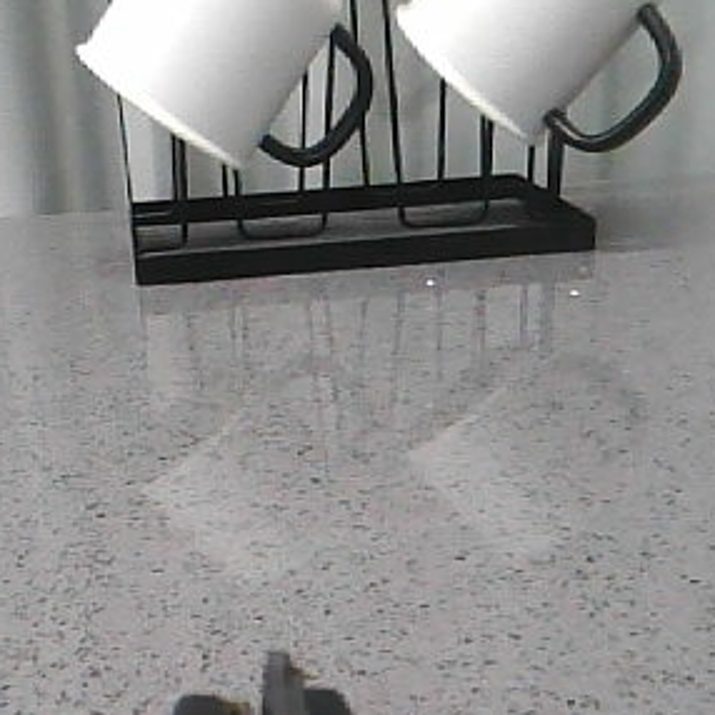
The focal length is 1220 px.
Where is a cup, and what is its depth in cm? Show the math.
Location: (518, 26)
Edges: (418, 51), (678, 51)
Apparent size = 678 - 418 = 260 px
Actual size ≈ 11.1 cm
Distance = focal length · actual size / apparent size = 1220 · 11.1 / 260 = 52.1 cm
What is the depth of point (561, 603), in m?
0.301
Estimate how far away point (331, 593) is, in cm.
31.1
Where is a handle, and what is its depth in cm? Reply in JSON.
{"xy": [658, 98], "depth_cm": 53.9}
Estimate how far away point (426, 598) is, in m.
0.307
